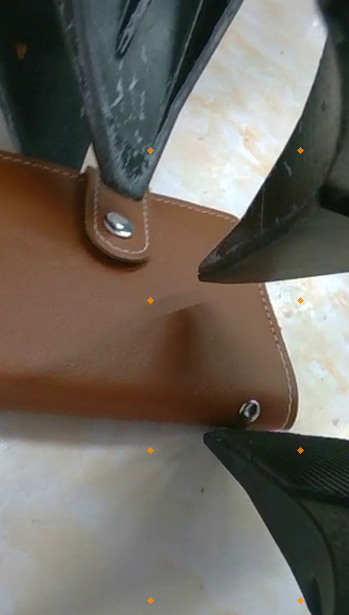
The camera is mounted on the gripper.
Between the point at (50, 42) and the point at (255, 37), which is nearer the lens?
The point at (50, 42)
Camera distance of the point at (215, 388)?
14.2 cm
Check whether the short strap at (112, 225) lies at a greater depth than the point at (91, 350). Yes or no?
Yes
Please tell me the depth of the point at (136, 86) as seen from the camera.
14.5 cm
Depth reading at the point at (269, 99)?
28.4 cm
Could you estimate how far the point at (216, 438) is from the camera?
13.0 cm
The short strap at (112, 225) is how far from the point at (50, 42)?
6.4 cm
